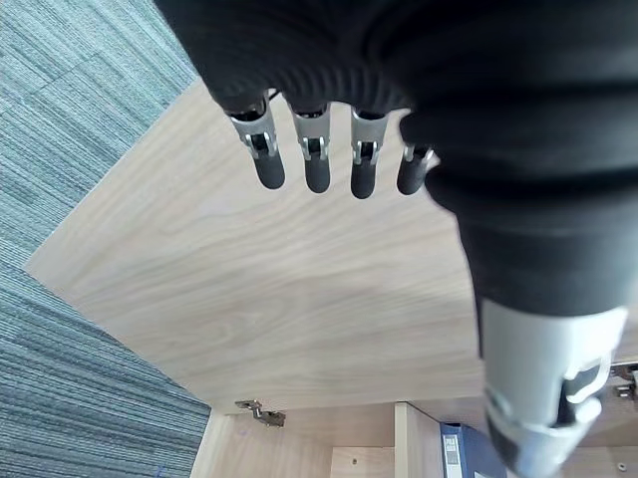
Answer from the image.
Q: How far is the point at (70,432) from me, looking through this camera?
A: Around 429mm.
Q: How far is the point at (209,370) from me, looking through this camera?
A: Around 446mm.
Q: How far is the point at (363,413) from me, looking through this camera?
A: Around 446mm.
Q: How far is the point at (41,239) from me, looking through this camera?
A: Around 447mm.
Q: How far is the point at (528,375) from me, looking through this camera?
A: Around 69mm.
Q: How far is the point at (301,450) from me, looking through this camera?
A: Around 641mm.
